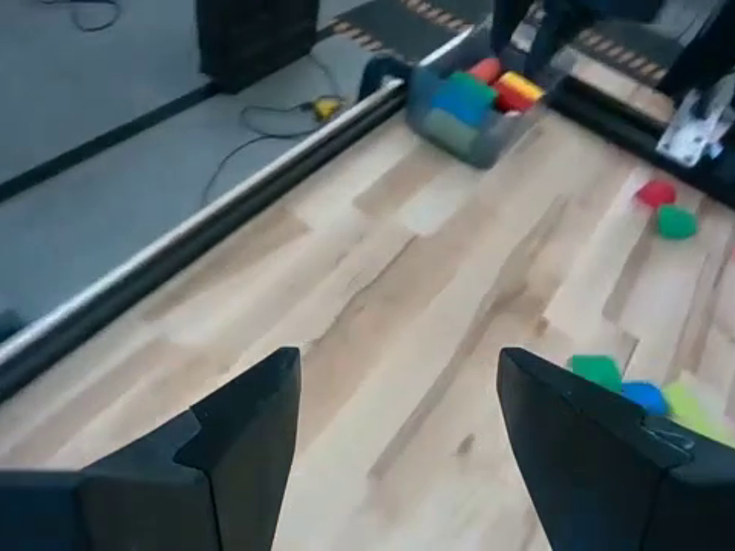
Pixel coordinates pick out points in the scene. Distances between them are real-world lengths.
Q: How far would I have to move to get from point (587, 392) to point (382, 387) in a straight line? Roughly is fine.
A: about 330 mm
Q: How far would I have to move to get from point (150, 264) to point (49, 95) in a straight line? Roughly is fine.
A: about 1765 mm
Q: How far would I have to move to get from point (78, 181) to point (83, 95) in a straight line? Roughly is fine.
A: about 439 mm
